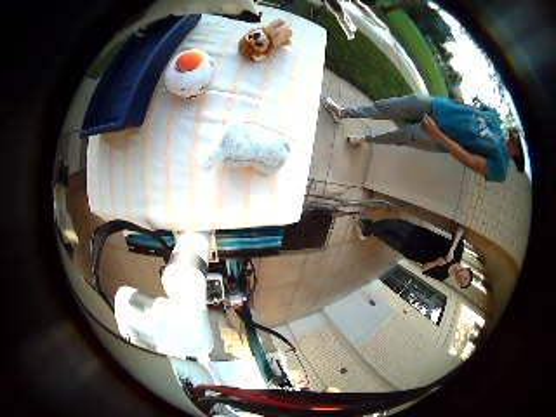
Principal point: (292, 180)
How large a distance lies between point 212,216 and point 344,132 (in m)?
1.44

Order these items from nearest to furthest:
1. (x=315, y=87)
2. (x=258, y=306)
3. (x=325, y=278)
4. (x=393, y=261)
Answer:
(x=315, y=87) < (x=258, y=306) < (x=325, y=278) < (x=393, y=261)

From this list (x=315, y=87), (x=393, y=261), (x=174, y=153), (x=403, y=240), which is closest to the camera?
(x=174, y=153)

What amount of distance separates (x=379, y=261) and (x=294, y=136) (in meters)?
3.93

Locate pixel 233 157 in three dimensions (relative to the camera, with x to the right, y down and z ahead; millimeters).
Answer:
(-97, -57, 209)

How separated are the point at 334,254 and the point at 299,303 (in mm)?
1130

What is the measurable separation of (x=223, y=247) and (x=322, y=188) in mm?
1112

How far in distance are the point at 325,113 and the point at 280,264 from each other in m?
1.69

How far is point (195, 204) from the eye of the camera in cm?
26.0

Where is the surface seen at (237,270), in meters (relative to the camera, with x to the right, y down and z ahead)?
(-0.227, 0.340, 0.479)

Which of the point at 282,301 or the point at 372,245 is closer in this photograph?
the point at 282,301

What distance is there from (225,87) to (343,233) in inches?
73.91

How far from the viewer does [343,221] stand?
1595 mm

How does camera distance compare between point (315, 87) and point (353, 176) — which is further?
point (353, 176)

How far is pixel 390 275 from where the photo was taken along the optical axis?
3296 mm

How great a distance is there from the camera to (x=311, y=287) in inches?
69.52

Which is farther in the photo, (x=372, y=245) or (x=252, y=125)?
(x=372, y=245)

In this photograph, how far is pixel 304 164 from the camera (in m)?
0.35

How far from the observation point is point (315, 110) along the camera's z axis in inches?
12.71

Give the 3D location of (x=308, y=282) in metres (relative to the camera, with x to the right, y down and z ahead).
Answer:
(0.269, 1.366, 1.684)

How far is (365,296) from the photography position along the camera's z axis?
2.52m

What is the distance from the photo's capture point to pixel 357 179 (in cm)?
151.4

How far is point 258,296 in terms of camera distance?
138.4cm
